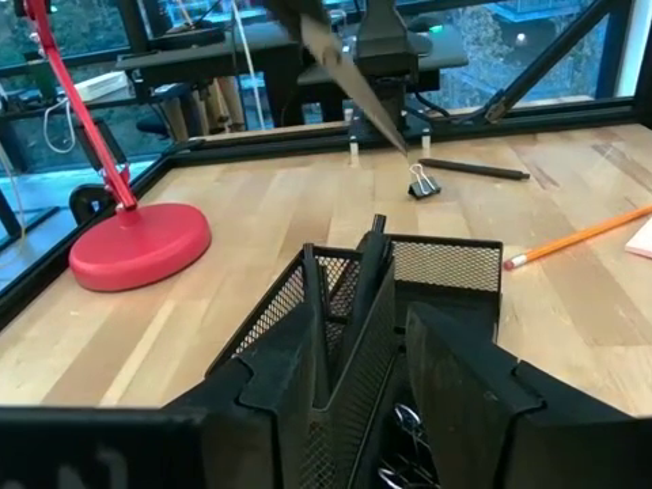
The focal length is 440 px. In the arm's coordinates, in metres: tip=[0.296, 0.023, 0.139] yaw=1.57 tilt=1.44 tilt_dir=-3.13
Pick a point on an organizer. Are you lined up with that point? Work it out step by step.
Organizer: pixel (420, 265)
Going straight down, the gripper lands: below the image
Offset right in the image ≈ 0.061 m
Offset up in the image ≈ 0.212 m
Image right, in the arm's axes = (cos(yaw), sin(yaw)) = (cos(1.57), sin(1.57)) = (0.001, 1.000)
Image up, in the arm's axes = (-sin(yaw), cos(yaw)) = (-1.000, 0.001)
Move = offset right × image right + offset up × image up = 0.061 × (0.001, 1.000) + 0.212 × (-1.000, 0.001) = (-0.212, 0.061) m
Target = tip + move = (0.296, 0.023) + (-0.212, 0.061) = (0.084, 0.084) m
Length of the move = √((-0.212)² + 0.061²) = 0.221 m
Lined up (within 0.02 m)? 0.221 ≥ 0.02, so no
